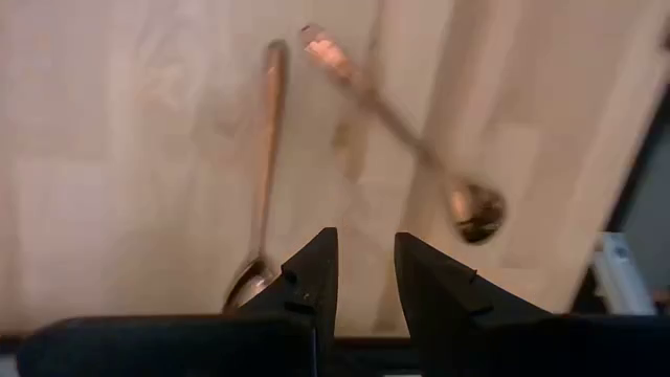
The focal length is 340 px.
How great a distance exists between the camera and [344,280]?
0.244 m

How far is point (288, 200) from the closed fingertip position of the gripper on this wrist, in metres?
0.117

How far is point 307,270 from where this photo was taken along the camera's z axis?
7.7cm

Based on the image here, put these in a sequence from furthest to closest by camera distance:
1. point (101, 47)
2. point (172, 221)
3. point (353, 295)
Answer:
point (353, 295)
point (172, 221)
point (101, 47)

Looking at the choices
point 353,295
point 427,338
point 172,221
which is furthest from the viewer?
point 353,295

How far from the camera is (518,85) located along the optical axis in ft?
0.746

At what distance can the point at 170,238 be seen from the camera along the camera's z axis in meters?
0.209

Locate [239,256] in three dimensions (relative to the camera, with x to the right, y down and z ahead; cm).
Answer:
(-6.5, 4.2, 22.2)

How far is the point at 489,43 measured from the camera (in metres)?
0.214

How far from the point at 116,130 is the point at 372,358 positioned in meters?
0.234

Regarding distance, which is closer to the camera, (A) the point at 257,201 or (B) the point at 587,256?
(A) the point at 257,201

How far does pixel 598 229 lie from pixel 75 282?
0.389m

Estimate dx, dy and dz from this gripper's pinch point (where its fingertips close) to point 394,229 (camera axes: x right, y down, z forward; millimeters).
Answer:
(30, 8, 131)

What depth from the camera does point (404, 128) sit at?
0.219 meters

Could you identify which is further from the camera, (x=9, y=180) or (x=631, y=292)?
(x=631, y=292)

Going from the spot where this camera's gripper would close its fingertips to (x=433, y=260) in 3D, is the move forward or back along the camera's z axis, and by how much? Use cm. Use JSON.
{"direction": "back", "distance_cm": 2.6}

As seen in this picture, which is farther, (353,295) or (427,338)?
(353,295)

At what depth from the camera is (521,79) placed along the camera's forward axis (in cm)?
22.6

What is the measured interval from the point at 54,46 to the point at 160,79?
49 mm

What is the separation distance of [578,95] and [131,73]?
0.945ft

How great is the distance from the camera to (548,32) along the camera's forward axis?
221 mm

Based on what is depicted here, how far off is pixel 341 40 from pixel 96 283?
209mm

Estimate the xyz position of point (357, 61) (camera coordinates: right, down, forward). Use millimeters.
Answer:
(12, -77, 201)

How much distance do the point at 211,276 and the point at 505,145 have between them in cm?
22.1

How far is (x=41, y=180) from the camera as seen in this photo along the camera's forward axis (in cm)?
18.4

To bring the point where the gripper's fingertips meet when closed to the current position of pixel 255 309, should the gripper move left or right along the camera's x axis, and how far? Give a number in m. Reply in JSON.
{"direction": "left", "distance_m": 0.025}

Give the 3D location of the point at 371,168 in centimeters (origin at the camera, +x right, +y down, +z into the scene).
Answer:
(2.2, -1.6, 22.3)
